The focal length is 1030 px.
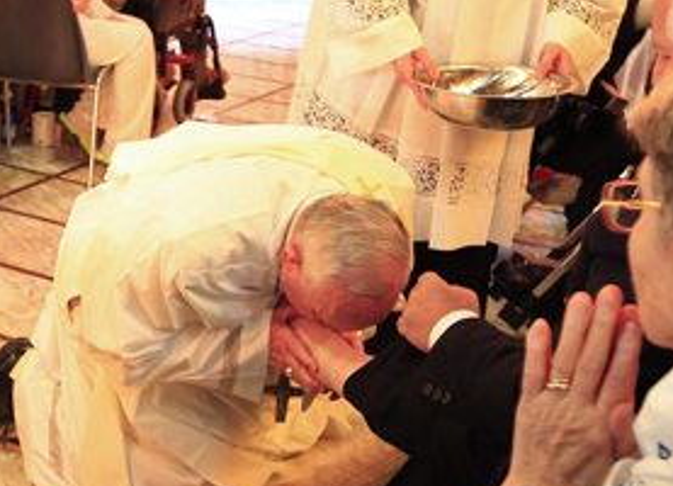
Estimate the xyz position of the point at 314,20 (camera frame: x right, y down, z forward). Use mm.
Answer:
(-58, -600, 2754)

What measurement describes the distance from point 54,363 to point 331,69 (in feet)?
3.23

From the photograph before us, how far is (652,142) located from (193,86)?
4.29m

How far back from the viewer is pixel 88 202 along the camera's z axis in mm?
2319

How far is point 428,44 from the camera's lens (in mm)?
2674

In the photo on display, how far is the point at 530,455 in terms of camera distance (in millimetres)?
1089

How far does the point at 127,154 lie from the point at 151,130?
2.26m

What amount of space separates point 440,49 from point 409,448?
130 centimetres

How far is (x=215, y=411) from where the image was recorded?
2.33 m

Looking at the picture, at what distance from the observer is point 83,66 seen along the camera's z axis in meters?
4.13

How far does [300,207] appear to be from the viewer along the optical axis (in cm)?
202

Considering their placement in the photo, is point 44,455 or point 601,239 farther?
point 44,455

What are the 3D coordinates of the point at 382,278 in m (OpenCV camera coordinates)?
(0.08, 0.06, 1.86)

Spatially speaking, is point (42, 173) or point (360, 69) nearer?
point (360, 69)

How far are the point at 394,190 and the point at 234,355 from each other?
0.53m

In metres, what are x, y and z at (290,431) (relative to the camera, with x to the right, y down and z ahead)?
(-0.11, 0.45, 2.53)

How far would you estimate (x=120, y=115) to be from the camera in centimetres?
441

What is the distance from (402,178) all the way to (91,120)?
8.47 ft

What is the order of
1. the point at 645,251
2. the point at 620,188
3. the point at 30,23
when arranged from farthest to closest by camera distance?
the point at 30,23 > the point at 620,188 > the point at 645,251

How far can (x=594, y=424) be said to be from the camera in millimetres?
1074

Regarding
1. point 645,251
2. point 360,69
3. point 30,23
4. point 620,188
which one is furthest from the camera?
point 30,23

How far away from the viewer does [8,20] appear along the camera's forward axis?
4.09 metres
